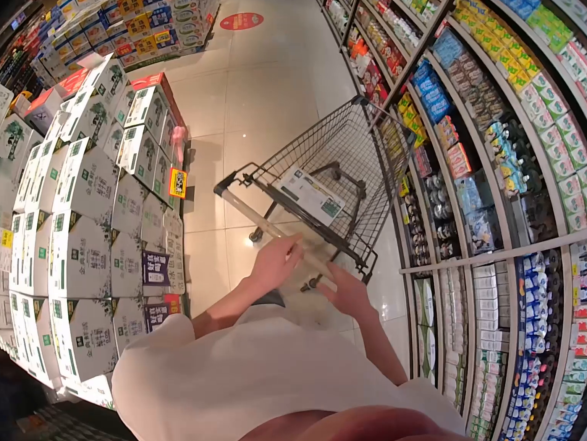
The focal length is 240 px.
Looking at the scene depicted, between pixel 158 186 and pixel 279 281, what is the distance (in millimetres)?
975

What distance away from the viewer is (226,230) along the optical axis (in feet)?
4.997

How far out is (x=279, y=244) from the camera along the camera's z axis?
1.746ft

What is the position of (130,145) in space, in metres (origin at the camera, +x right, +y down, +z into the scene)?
(-0.767, -0.355, 0.875)

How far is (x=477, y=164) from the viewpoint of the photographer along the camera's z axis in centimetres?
85.2

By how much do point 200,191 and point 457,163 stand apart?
1.601 meters

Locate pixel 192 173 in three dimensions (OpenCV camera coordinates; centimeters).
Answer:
(-73.5, -34.5, 158.2)

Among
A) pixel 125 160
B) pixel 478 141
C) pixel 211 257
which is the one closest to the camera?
pixel 478 141

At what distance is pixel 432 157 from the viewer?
1.197 metres

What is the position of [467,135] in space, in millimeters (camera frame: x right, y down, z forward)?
(826, -415, 850)

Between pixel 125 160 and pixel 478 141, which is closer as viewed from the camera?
pixel 478 141

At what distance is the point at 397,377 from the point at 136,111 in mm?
1460

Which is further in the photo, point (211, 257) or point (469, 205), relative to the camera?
point (211, 257)

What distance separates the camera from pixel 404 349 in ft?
4.591

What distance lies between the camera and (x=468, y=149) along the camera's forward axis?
0.888m

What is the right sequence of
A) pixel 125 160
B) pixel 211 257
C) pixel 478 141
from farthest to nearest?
pixel 211 257, pixel 125 160, pixel 478 141

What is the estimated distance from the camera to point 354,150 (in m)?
1.203

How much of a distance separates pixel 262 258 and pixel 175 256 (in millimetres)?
1008

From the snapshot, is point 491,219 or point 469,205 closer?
point 491,219

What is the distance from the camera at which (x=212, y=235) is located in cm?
151.0

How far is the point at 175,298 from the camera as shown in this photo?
1.135 meters

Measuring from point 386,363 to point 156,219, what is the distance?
1.183 meters

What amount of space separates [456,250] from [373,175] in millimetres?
620
